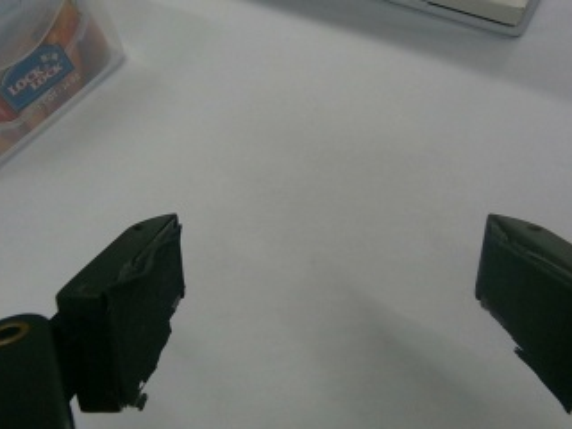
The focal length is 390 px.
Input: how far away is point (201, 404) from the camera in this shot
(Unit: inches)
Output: 5.1in or so.
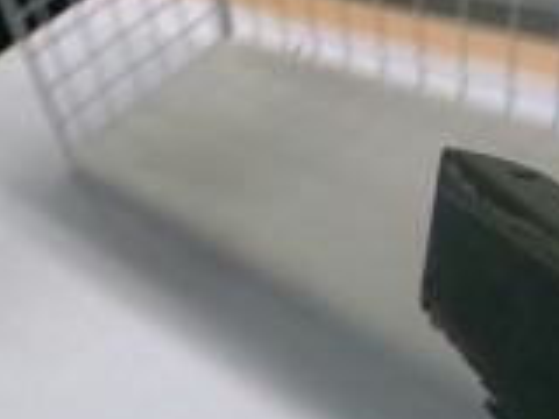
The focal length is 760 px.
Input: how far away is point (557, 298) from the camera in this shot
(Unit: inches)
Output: 3.2in or so.
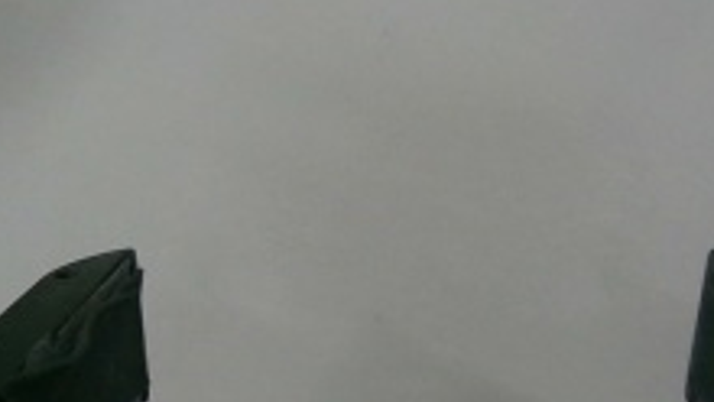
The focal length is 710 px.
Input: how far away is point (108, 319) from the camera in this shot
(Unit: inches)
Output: 3.1in or so.
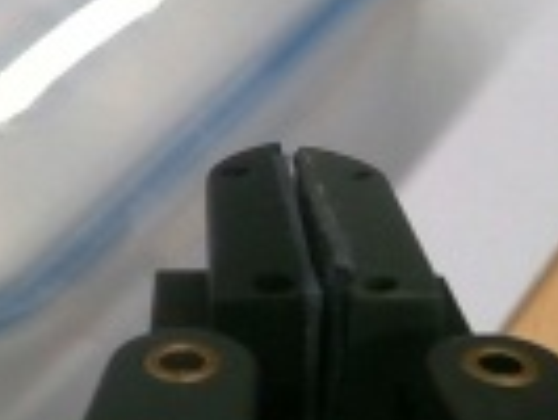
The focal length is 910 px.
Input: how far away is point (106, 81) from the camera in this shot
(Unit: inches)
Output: 5.0in or so.
